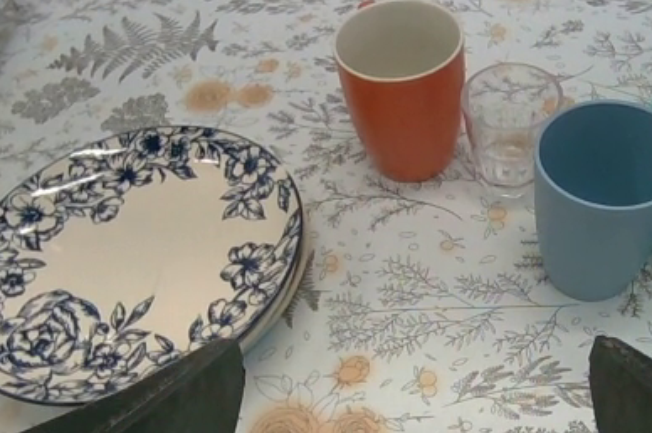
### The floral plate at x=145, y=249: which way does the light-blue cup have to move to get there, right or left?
left

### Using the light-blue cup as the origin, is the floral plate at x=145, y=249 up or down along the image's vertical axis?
down

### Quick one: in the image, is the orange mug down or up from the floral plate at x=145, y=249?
up

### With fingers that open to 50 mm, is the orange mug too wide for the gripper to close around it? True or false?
true

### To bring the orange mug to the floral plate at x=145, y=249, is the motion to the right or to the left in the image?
left

